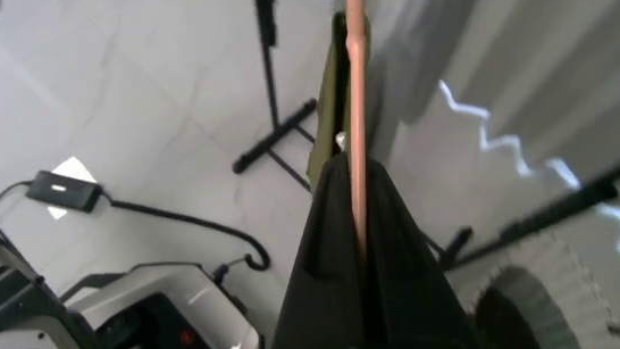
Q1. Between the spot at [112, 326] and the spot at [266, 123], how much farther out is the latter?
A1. 1.7 ft

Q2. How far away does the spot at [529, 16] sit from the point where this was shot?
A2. 3.3 ft

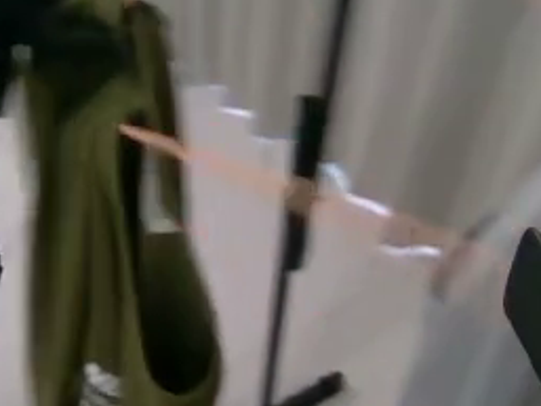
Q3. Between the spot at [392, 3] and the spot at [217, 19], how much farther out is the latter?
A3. 1.7 ft

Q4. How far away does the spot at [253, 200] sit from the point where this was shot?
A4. 6.2 ft

